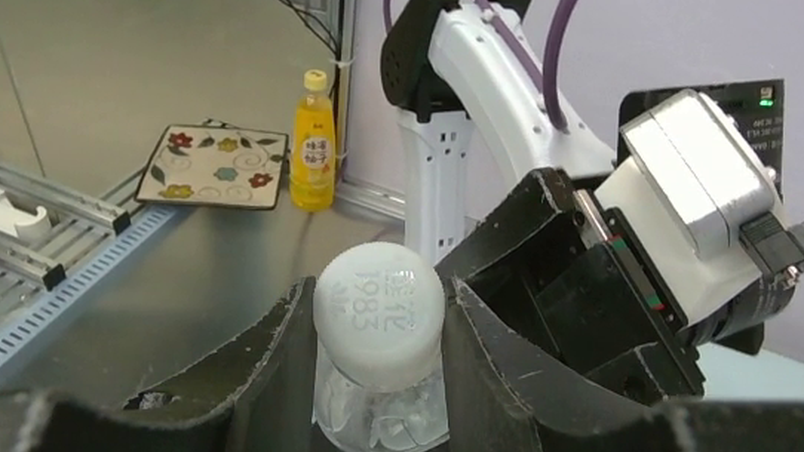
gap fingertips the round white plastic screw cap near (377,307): 1.4 cm
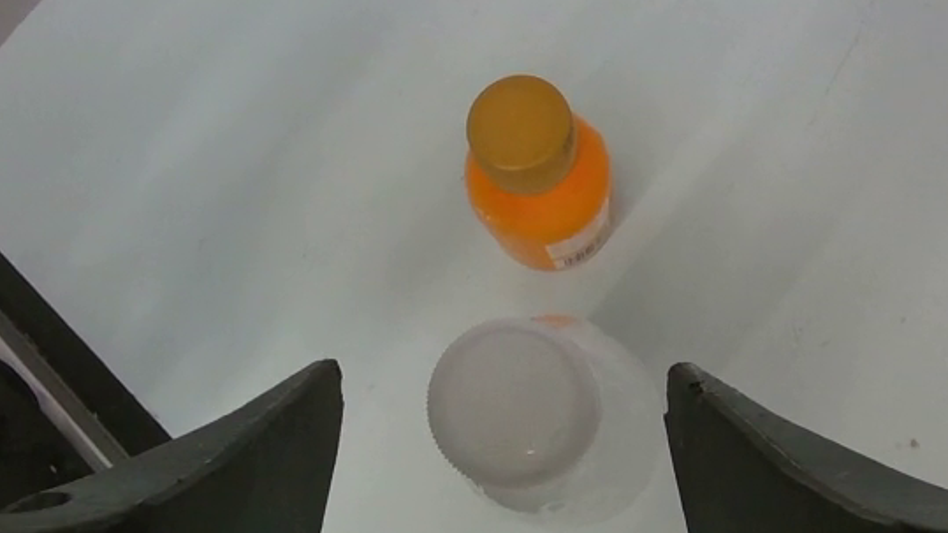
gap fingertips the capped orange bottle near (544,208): 14.2 cm
